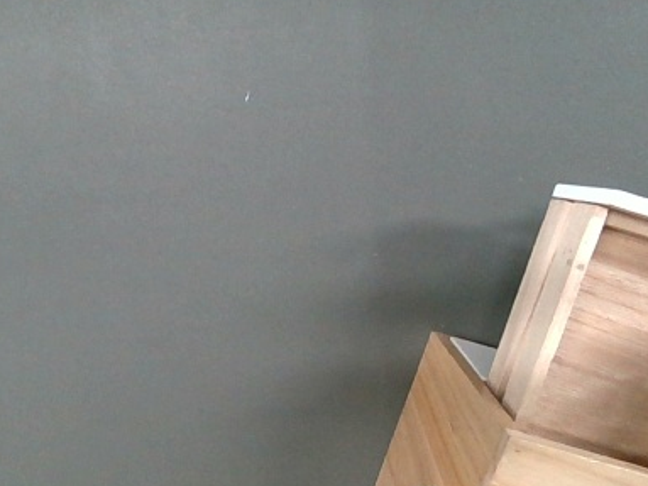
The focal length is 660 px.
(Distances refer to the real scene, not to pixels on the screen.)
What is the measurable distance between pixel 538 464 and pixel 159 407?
13.37 inches

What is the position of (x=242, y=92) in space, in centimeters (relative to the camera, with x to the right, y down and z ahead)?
(-6.7, -12.2, 53.8)

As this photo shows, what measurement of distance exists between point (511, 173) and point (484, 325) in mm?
131

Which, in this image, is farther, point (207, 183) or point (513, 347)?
point (207, 183)

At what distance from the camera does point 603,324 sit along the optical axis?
17.82 inches

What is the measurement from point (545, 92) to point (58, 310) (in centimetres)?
44.9

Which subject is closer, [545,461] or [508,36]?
[545,461]

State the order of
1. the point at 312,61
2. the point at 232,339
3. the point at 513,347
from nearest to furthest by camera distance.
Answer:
the point at 513,347 → the point at 312,61 → the point at 232,339

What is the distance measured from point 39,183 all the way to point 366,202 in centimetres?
27.7

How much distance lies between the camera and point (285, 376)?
1.902 feet

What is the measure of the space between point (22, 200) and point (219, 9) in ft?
0.750

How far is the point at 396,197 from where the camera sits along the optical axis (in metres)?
0.559

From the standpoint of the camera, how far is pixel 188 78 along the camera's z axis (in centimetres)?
53.4

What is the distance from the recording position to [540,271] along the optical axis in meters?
0.432

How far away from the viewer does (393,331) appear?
1.896 ft

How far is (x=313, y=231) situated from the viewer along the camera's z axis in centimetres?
56.0

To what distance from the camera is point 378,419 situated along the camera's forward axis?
59.1cm

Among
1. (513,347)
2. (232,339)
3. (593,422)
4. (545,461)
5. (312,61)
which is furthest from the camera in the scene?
(232,339)

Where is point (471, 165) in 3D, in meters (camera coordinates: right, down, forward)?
(0.120, -0.063, 0.558)

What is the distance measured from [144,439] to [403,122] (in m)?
0.362

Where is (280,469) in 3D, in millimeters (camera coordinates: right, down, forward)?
(-41, 210, 595)

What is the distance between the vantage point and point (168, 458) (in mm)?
587

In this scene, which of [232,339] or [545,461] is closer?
[545,461]
